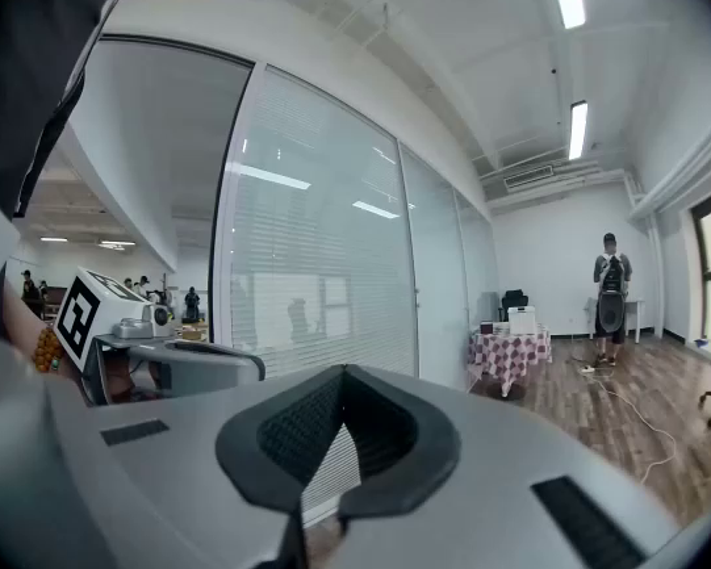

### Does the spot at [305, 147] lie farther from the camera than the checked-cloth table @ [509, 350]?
no

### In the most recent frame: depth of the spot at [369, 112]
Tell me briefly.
Looks like 1185 millimetres.

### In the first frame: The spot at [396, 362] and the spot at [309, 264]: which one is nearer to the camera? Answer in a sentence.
The spot at [309, 264] is closest.

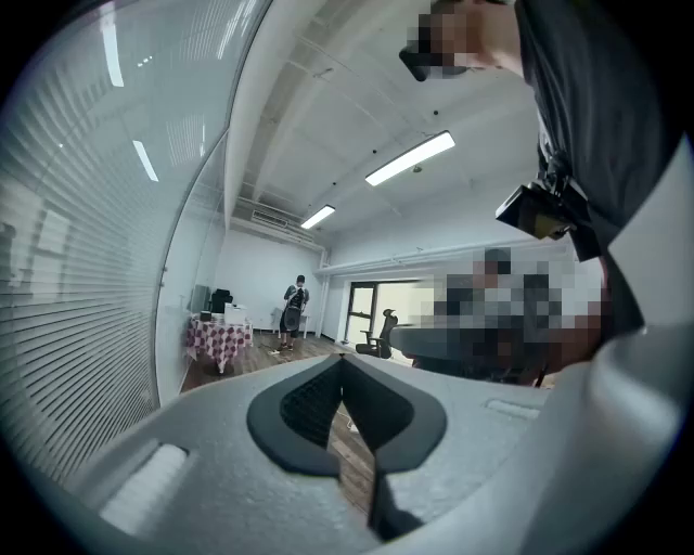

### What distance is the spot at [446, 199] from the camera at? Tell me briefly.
Roughly 2661 millimetres from the viewpoint.

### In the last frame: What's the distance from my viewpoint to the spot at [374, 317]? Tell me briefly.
3999 millimetres, roughly.

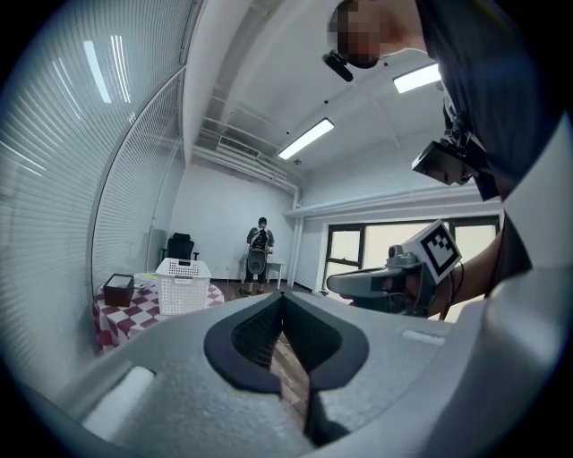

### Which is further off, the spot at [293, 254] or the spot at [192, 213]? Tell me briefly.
Farther: the spot at [293, 254]

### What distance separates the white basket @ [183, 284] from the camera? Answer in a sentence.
I'd estimate 514 millimetres.

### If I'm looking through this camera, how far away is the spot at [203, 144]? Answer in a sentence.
I'd say 2522 millimetres.

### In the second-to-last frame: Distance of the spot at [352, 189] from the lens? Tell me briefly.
About 2838 millimetres.

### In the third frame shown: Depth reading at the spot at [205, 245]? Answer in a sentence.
That's 2791 millimetres.

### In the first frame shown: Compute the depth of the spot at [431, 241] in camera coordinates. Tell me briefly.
Somewhere near 1579 millimetres.

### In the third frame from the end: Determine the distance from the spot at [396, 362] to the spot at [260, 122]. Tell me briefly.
Just about 1455 millimetres.

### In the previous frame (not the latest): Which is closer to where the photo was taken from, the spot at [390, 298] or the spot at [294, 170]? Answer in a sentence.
The spot at [294, 170] is in front.

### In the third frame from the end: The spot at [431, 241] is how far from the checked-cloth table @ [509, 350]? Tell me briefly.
1235 millimetres or so.

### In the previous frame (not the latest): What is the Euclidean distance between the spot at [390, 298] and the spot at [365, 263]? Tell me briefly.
Looks like 1064 millimetres.

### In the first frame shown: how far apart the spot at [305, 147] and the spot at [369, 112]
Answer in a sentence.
It's about 800 millimetres.

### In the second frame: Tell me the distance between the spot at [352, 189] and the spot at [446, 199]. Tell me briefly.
Close to 1791 millimetres.

